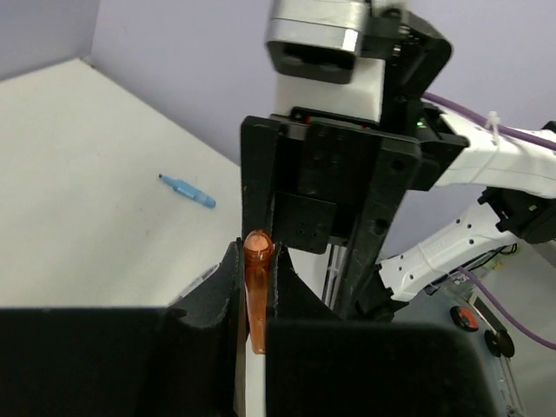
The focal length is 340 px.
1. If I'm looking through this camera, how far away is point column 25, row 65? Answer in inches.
Depth: 24.3in.
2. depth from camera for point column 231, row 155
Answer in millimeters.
844mm or so.
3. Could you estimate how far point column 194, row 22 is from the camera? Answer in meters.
About 0.687m from the camera.
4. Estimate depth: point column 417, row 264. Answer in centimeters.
52.0cm.
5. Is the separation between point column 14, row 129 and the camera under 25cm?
No.
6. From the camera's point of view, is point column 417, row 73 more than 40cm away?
No.
